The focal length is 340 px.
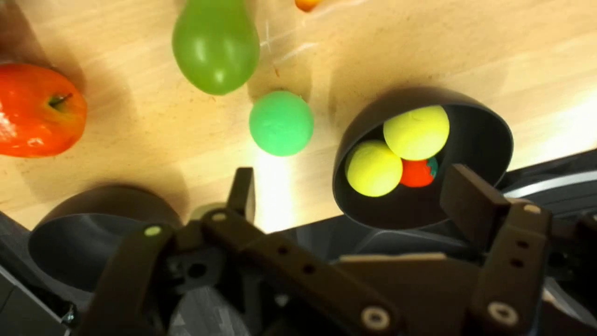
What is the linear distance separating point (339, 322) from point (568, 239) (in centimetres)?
8.3

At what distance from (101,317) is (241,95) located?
0.892ft

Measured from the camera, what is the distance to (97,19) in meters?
0.275

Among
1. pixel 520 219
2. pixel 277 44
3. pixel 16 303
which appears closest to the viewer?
pixel 520 219

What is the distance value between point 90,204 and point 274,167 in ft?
0.637

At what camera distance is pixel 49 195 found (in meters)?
0.398

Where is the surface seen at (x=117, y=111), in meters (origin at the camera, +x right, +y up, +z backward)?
(-0.174, 0.055, -0.329)

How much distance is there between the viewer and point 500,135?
308 millimetres

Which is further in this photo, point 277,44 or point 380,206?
point 380,206

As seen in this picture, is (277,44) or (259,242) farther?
(277,44)

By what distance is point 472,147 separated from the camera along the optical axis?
0.352 meters

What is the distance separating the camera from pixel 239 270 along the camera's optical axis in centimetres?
9.6

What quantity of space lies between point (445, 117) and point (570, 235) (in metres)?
0.213

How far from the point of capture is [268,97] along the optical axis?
11.97 inches

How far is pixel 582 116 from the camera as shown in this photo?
361 millimetres

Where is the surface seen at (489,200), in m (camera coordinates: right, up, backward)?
(0.068, -0.011, -0.123)

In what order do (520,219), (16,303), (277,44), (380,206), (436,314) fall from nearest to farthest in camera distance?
1. (436,314)
2. (520,219)
3. (277,44)
4. (380,206)
5. (16,303)

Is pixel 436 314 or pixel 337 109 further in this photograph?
pixel 337 109

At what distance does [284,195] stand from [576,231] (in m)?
0.323

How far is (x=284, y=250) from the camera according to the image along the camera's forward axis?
89 millimetres

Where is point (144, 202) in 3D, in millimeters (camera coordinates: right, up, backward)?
(-170, -37, -378)

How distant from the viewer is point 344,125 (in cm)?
35.3

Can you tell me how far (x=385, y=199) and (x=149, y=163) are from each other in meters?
0.268
